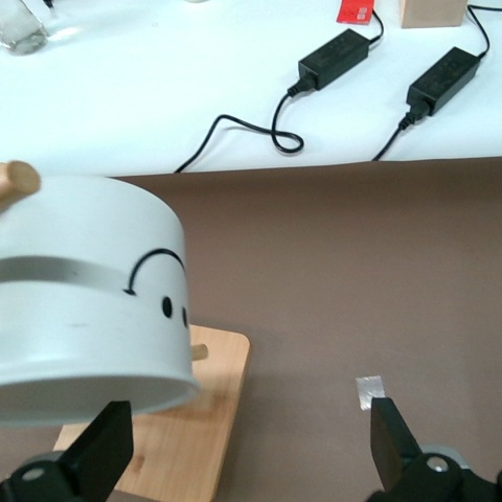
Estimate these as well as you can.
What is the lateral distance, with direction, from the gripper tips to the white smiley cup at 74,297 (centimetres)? left 6.0
